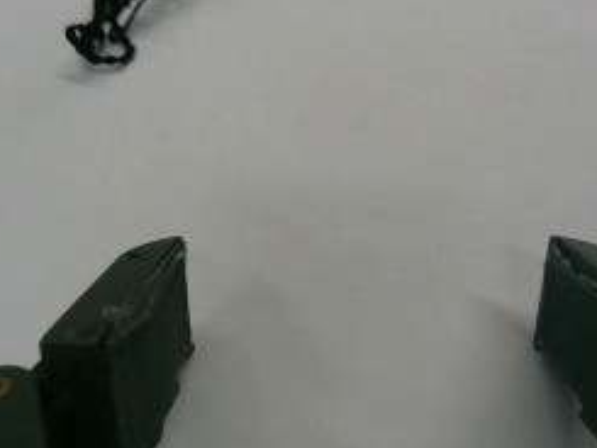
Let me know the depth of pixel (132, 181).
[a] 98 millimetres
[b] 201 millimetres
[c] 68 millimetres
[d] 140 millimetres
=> [d]
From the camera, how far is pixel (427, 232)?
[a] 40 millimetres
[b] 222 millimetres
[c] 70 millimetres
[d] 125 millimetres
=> [d]
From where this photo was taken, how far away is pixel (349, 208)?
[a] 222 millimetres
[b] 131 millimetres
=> [b]
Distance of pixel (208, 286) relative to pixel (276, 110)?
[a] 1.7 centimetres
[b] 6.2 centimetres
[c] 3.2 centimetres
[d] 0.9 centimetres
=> [b]
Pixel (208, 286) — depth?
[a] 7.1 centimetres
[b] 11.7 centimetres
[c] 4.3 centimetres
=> [b]
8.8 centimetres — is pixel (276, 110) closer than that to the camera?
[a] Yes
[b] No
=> [b]
